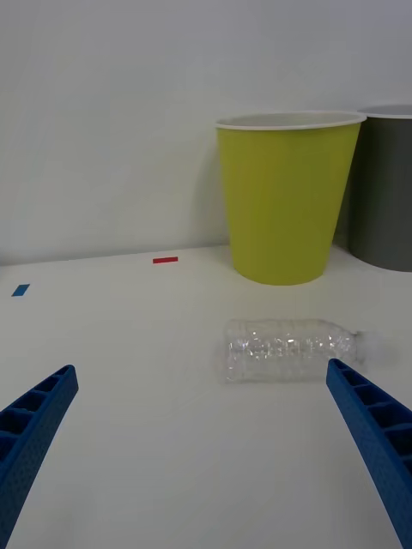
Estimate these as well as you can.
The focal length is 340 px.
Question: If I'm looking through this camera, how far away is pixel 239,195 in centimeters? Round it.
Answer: 47

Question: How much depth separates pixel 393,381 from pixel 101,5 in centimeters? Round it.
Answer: 13

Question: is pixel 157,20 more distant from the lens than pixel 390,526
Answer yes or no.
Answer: yes

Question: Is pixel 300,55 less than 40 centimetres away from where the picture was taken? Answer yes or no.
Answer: no

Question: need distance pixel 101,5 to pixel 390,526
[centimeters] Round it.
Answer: 67

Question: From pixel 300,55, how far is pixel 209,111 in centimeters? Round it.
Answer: 16

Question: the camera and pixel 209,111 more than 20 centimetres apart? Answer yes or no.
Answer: yes

